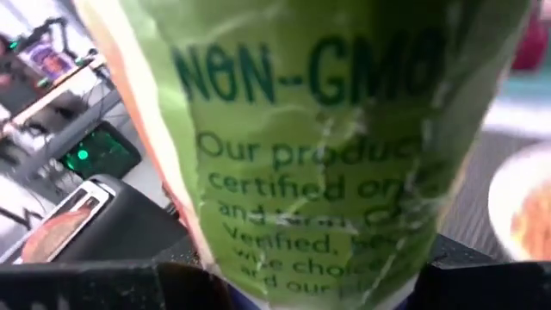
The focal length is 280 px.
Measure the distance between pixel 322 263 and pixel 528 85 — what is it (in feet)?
1.69

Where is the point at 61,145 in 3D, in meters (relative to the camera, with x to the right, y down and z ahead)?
(-1.708, -0.101, 2.176)

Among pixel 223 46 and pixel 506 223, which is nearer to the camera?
pixel 223 46

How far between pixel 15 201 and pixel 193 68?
3.45 m

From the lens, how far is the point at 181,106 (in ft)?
0.15

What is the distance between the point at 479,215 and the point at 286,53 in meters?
0.37

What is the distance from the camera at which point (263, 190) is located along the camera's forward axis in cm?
5.1

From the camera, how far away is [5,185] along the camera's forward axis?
242.9cm

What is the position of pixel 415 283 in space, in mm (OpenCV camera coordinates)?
(30, 28, 61)

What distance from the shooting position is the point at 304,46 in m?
0.04

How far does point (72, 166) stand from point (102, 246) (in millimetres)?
2424

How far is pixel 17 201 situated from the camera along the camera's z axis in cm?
251.6

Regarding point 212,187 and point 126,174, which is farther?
point 126,174

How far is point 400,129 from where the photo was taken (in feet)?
0.15

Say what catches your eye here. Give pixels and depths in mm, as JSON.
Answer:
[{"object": "blurred green printed cereal box", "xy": [318, 137], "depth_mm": 45}]

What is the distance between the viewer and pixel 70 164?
2232 mm

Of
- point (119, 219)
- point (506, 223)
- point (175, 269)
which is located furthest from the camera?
point (119, 219)

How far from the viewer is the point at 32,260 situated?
0.954 feet
